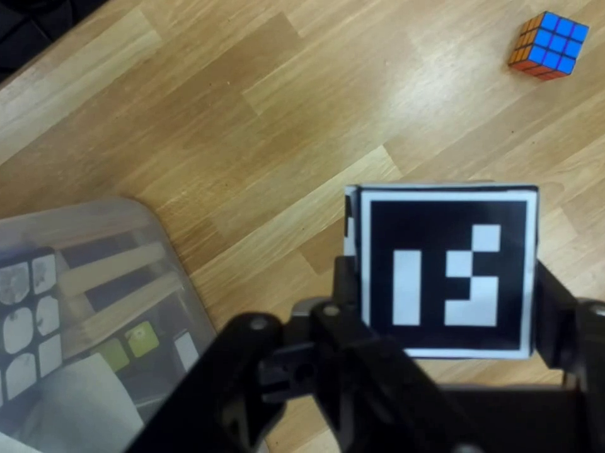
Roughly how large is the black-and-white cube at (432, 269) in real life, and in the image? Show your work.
Physical size ≈ 5.6 cm
Endpoints: (359, 269), (533, 271)
Size in pixels = √((533 − 359)² + (271 − 269)²) = 174 px
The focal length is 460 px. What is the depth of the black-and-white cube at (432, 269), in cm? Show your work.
Distance from the camera = focal length × physical size ÷ size in pixels = 460 × 5.6 ÷ 174 = 14.8 cm
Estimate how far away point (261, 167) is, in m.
0.321
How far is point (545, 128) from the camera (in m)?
0.320
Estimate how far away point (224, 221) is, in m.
0.329
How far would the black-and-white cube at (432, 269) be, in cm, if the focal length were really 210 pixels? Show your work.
Distance from the camera = focal length × physical size ÷ size in pixels = 210 × 5.6 ÷ 174 = 6.8 cm
